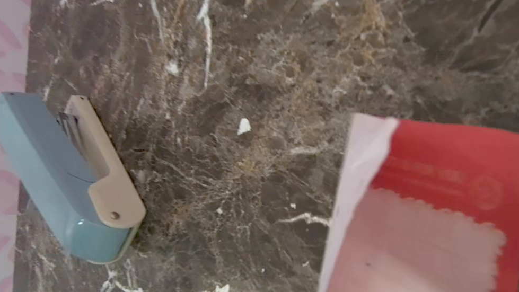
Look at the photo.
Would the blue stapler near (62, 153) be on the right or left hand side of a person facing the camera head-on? Right
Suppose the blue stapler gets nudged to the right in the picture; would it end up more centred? Yes
